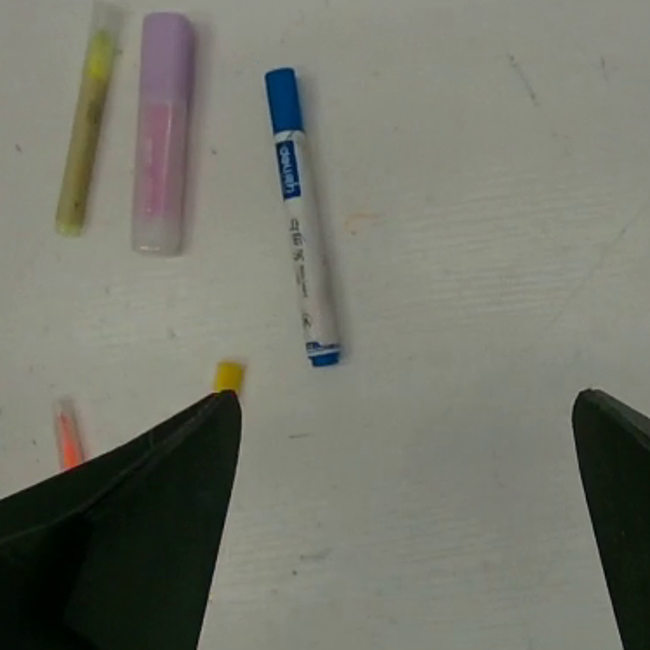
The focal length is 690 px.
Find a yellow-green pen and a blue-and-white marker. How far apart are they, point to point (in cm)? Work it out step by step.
Yellow-green pen: pixel (106, 16), depth ≈ 34.9 cm
Blue-and-white marker: pixel (306, 244), depth ≈ 32.4 cm
Difference in the image plane ≈ 16.1 cm
Depth difference = 34.9 − 32.4 = 2.5 cm
Distance = √(difference in the image plane² + depth difference²) = √(16.1² + 2.5²) = 16.3 cm
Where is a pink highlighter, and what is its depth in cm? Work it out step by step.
Position in the image: (167, 33)
Edges: (156, 254), (169, 13)
Size in the image = √((169 − 156)² + (254 − 13)²) = 241 px
True size ≈ 11.7 cm
Distance = focal length × true size ÷ size in the image = 690 × 11.7 ÷ 241 = 33.5 cm
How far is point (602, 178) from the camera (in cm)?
32.0
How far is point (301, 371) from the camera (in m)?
0.334
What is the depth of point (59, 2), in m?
0.354
